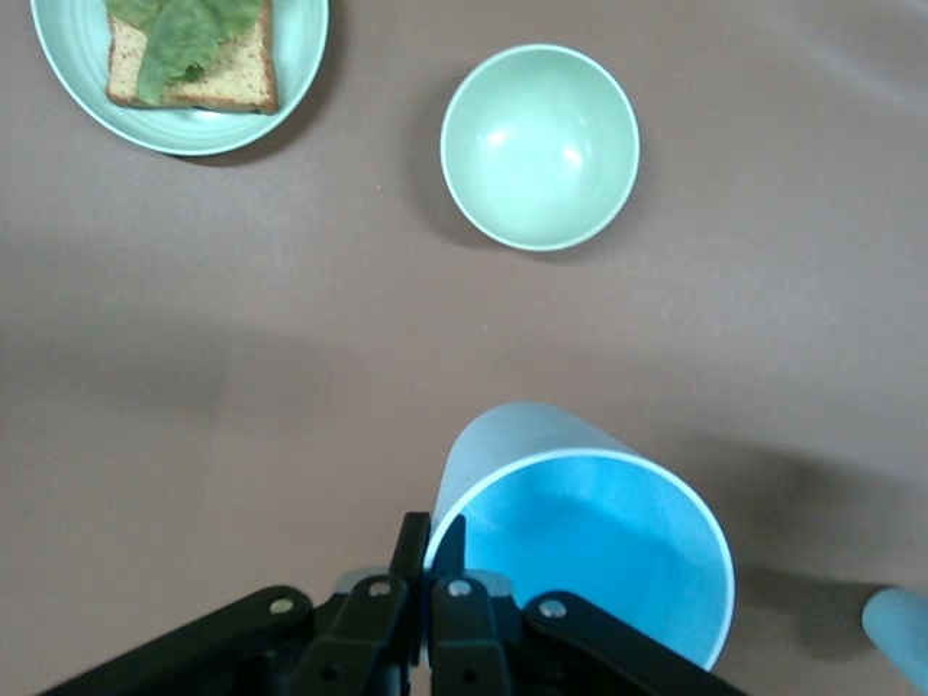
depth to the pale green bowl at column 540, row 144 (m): 0.420
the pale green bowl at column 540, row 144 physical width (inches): 5.4
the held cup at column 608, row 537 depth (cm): 19.5
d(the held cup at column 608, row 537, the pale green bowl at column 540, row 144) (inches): 12.4
